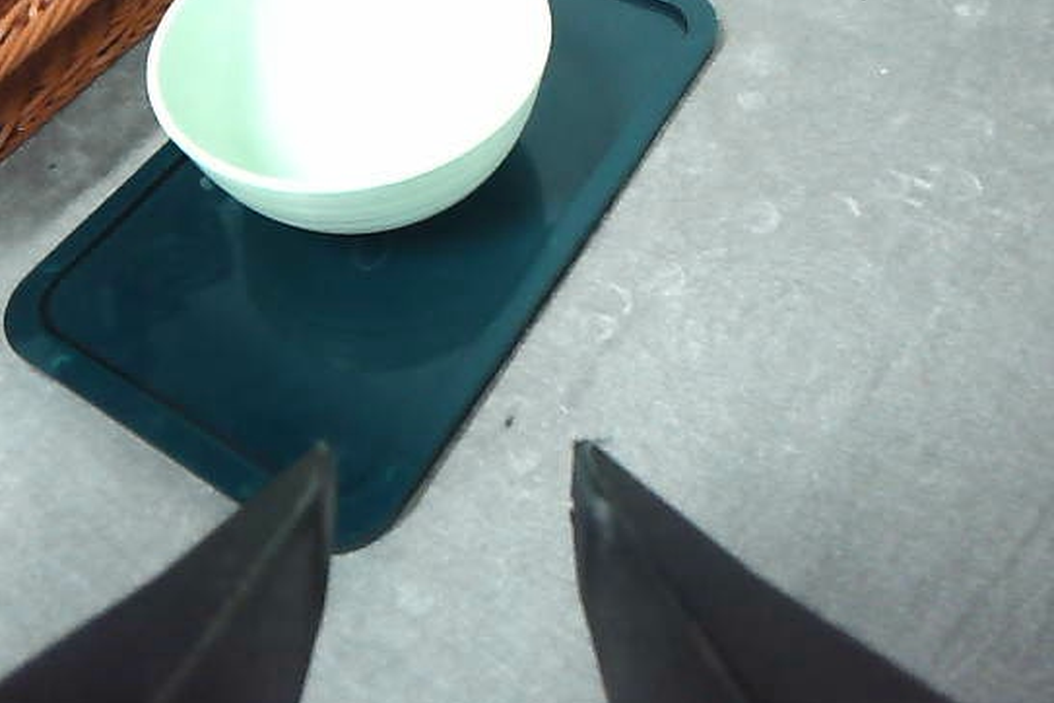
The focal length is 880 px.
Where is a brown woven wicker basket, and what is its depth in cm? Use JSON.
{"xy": [68, 20], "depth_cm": 32.4}
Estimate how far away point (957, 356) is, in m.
0.28
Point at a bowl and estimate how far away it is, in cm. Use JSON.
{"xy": [344, 70], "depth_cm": 34.6}
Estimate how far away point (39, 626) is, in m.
0.26
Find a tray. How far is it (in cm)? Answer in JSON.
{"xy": [245, 340], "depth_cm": 29.9}
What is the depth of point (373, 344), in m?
0.29
